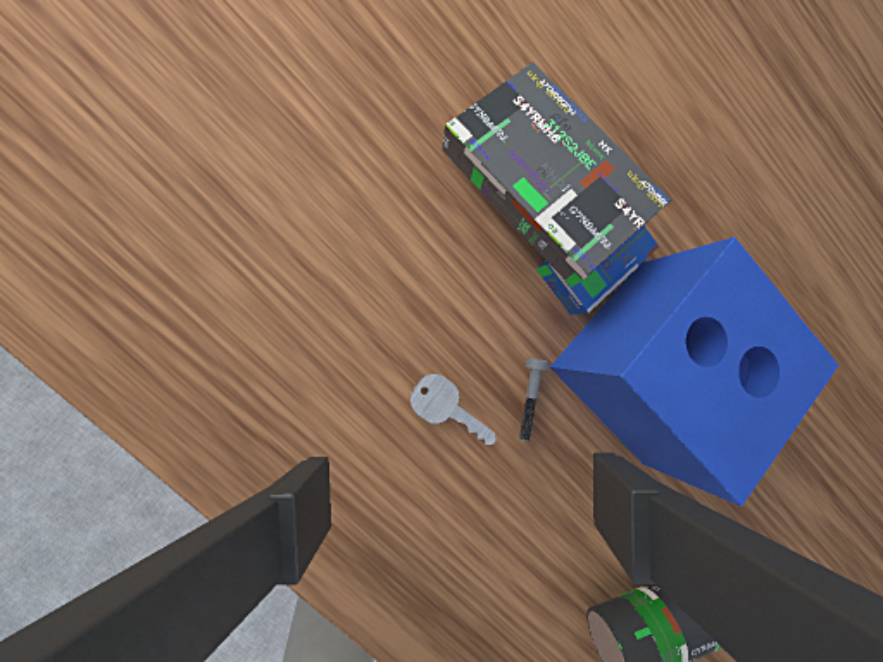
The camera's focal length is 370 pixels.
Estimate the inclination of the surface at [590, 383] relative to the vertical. about 0 deg
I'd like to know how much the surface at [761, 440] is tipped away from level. about 0 deg
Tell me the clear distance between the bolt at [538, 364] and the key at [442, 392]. about 1.2 cm
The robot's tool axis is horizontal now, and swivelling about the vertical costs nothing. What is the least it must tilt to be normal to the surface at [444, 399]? about 90 deg
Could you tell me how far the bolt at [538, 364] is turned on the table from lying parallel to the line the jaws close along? about 77 deg
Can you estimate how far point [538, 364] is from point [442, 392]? about 5.1 cm
